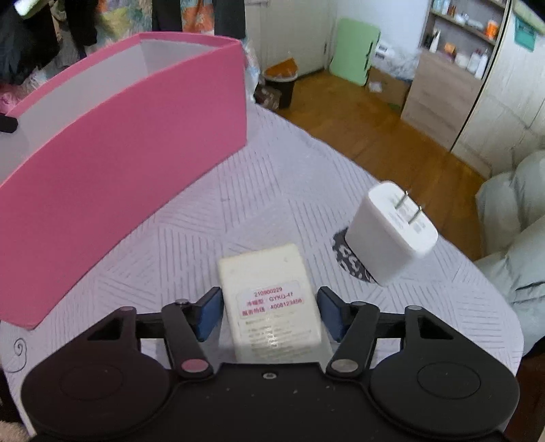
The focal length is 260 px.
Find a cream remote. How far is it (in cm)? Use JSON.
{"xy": [273, 315], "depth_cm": 11.5}
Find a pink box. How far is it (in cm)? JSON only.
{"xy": [125, 128], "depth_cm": 13.1}
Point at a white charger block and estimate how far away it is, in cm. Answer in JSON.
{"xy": [387, 237], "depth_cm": 14.2}
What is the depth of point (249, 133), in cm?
25.4
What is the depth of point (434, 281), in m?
0.172
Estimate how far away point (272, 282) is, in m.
0.121
